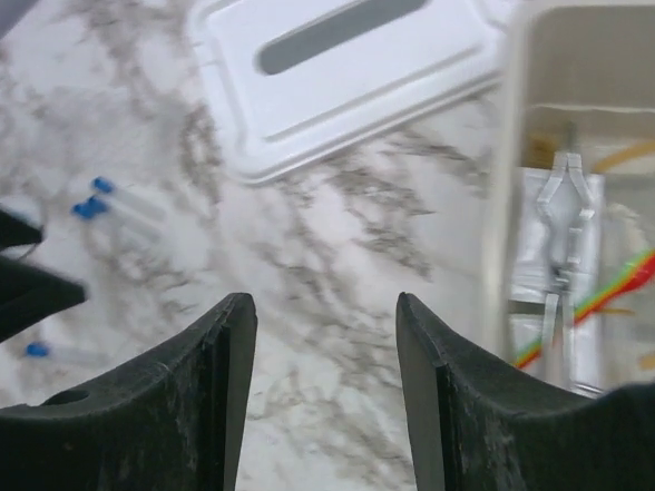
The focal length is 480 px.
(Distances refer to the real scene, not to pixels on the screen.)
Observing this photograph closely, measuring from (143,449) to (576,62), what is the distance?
328 mm

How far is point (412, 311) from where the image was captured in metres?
0.123

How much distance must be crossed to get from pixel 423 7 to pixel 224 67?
0.637ft

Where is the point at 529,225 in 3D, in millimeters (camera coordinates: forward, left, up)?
(348, -148, 15)

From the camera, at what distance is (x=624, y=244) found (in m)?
0.354

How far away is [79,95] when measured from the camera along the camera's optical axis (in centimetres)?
52.2

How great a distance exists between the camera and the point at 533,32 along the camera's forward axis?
265 mm

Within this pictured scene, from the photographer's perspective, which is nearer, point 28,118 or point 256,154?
point 256,154

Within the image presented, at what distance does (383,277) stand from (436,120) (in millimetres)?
145

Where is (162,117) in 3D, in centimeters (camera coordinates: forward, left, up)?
(48.9, 16.6, 12.9)

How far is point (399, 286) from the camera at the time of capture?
396mm

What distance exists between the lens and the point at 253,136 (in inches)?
17.50

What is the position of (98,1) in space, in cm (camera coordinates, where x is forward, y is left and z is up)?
(54.3, 25.7, 27.4)

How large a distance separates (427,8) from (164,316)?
14.36 inches

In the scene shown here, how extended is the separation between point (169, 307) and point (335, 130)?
0.718 ft

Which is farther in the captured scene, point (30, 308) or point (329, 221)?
point (329, 221)

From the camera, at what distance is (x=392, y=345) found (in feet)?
1.275

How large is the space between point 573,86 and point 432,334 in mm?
293

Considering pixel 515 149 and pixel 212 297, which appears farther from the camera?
pixel 212 297

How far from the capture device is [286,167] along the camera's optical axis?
431mm

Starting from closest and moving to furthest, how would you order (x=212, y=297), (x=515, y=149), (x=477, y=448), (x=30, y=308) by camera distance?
1. (x=477, y=448)
2. (x=515, y=149)
3. (x=30, y=308)
4. (x=212, y=297)

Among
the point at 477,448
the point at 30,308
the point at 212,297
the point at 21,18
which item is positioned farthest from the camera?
the point at 21,18

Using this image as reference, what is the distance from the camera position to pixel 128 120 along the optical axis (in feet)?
1.635
